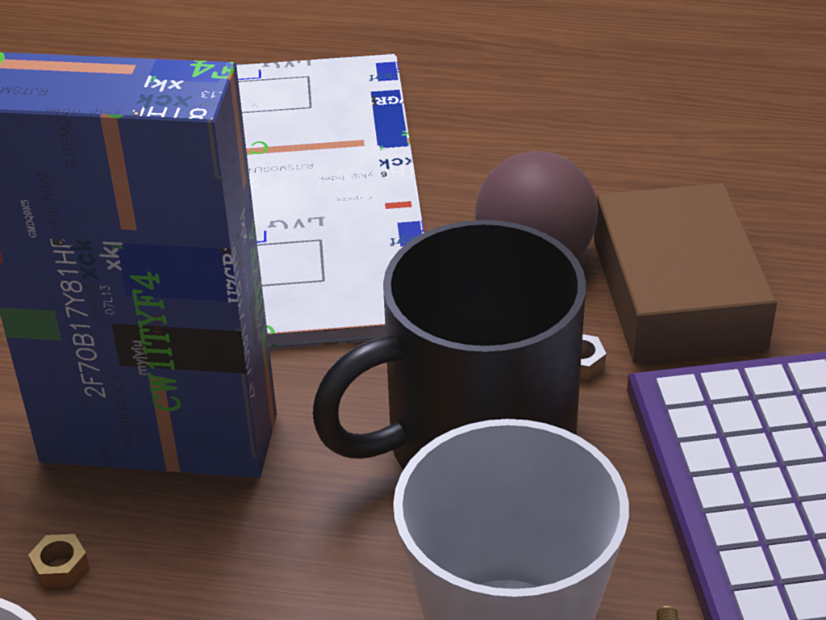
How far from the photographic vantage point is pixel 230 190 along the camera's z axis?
0.558 m

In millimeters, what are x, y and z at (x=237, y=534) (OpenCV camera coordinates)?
(-70, 89, 623)

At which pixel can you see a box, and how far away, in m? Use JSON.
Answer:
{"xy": [133, 264], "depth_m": 0.575}

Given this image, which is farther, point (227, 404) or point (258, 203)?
point (258, 203)

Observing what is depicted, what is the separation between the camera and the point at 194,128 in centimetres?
53.1

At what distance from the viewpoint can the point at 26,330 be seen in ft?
1.983

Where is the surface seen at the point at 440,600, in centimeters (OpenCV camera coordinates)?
(0.9, 9.6, 52.1)

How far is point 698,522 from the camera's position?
604 mm

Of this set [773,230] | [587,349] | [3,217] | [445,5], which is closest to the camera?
[3,217]

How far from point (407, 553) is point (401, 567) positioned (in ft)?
0.286

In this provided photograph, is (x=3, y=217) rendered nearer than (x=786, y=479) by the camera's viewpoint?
Yes

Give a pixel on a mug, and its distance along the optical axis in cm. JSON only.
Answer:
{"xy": [470, 307], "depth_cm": 66.3}

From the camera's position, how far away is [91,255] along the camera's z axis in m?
0.575

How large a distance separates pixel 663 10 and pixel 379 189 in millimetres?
242

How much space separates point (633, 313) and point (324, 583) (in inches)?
7.18

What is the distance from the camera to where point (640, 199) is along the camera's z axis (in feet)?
2.402

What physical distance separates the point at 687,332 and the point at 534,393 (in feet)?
0.373

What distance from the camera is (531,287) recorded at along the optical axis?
25.49 inches

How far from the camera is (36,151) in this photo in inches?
21.49
